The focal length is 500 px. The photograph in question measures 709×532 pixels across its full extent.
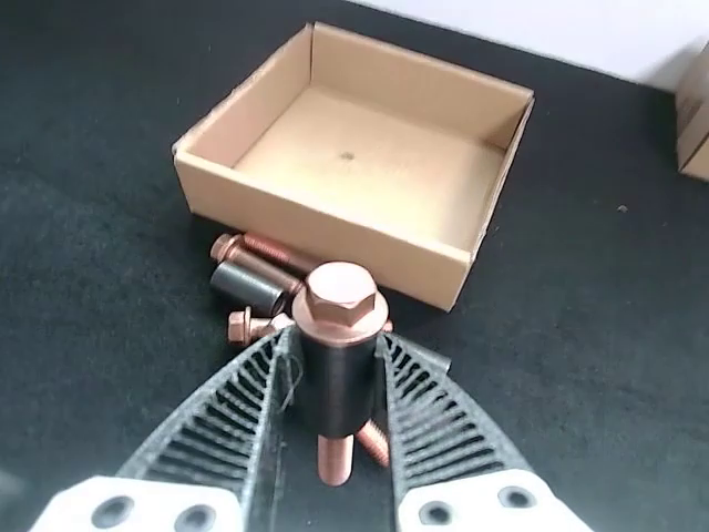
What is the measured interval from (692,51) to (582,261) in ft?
0.721

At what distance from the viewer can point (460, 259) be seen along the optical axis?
0.222m

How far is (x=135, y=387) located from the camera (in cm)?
21.7

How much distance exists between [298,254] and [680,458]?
0.195 meters

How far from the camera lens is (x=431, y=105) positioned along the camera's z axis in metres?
0.339

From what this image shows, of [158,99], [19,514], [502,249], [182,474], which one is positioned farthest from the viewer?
[158,99]

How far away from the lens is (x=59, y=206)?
0.916 ft

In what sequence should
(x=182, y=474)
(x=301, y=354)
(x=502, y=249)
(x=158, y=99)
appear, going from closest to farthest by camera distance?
(x=182, y=474)
(x=301, y=354)
(x=502, y=249)
(x=158, y=99)

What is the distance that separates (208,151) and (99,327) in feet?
0.357

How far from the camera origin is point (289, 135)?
33.1 cm

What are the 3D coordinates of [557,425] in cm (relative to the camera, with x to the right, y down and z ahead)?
(9.0, 7.2, 21.9)

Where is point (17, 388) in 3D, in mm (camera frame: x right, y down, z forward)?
(-140, 55, 212)

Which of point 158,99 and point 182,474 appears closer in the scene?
point 182,474

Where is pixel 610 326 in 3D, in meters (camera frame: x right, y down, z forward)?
(0.132, 0.034, 0.255)

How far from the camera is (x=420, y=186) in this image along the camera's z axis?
0.307 metres

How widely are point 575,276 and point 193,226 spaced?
0.211m

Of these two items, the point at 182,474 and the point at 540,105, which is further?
the point at 540,105

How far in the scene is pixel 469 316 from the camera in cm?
25.3

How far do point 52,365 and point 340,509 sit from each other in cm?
13.8

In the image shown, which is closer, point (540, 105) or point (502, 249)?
point (502, 249)

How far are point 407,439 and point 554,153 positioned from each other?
0.302 metres

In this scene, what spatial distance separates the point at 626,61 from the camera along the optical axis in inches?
15.62

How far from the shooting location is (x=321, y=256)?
0.259 meters
